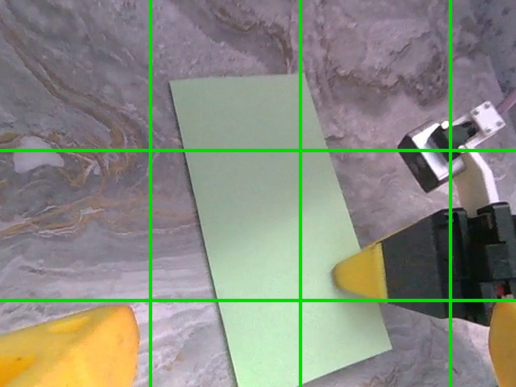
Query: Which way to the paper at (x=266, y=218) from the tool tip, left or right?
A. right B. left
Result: B
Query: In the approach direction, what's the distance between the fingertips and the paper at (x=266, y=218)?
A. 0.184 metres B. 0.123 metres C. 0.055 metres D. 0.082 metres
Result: A
